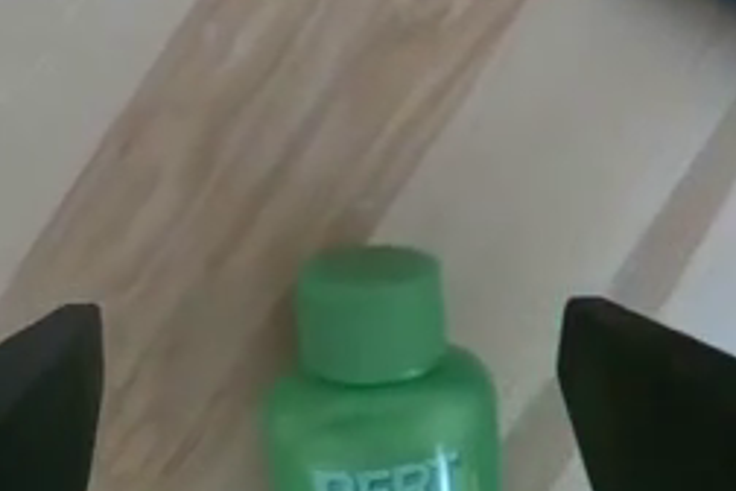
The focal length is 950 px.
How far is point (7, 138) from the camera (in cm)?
14.7
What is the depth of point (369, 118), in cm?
15.8
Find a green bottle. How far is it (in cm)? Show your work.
Pixel: (384, 416)
Endpoints: (271, 472), (499, 459)
Apparent size = sqrt((499 - 271)**2 + (472 - 459)**2) = 228 px
Real size ~ 3.6 cm
Distance from the camera = focal length * real size / apparent size = 950 * 3.6 / 228 = 15.0 cm
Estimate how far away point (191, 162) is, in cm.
15.4
